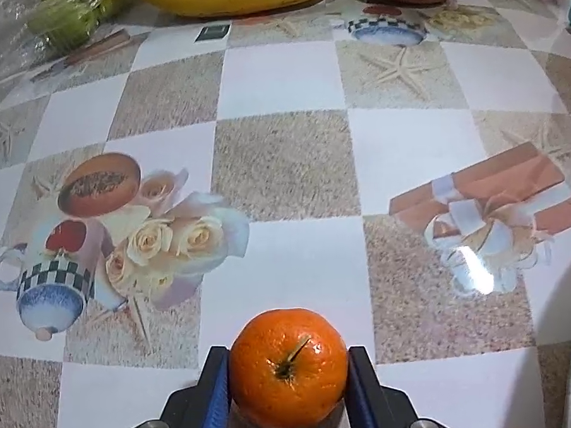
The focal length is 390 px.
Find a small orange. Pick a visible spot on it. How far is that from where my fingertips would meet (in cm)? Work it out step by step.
Where the fingertips would meet: pixel (286, 365), depth ≈ 12.9 cm
Small orange: pixel (287, 358), depth ≈ 10.2 cm
Forward = object depth - fingertip depth = 10.2 - 12.9 = -2.7 cm
Right of the fingertips ≈ 0.0 cm
Down from the fingertips ≈ -0.9 cm
Distance = sqrt(forward^2 + right^2 + down^2) = sqrt((-2.7)^2 + 0.0^2 + (-0.9)^2) = 2.8 cm
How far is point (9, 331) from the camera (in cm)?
15.9
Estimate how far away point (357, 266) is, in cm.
15.0
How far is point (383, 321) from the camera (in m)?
0.140
